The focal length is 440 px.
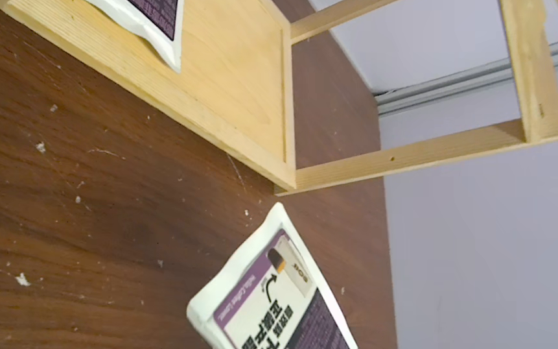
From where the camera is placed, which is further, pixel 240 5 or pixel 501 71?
pixel 501 71

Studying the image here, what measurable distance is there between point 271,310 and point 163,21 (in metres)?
0.178

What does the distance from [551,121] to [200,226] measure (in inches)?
10.07

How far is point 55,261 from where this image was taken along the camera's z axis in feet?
0.693

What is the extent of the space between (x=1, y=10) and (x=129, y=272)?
0.507 ft

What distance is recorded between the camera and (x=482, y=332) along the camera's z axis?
2.335ft

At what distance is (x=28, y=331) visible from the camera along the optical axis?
192mm

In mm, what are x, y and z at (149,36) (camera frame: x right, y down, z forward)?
(-82, -79, 259)

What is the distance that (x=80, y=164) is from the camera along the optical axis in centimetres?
23.6

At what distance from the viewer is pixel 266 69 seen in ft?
1.357

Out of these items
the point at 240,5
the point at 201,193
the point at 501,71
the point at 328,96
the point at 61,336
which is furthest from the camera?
the point at 501,71

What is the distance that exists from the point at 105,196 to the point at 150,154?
0.050 meters

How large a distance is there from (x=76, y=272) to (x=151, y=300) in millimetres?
58

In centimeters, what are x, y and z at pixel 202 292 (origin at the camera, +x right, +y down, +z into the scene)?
(-3.7, 5.2, 19.8)

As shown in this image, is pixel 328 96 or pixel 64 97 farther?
pixel 328 96

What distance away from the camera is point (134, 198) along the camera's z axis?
0.268 metres

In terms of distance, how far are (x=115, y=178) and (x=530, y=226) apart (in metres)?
0.678

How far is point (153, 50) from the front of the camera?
27.7 cm

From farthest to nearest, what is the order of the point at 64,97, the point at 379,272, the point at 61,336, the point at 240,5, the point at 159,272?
the point at 379,272 > the point at 240,5 > the point at 159,272 > the point at 64,97 > the point at 61,336

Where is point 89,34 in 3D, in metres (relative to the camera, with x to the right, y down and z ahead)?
(-0.108, -0.073, 0.231)

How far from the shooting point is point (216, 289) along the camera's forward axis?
20.4cm

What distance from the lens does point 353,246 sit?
60.1cm

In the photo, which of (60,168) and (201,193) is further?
(201,193)
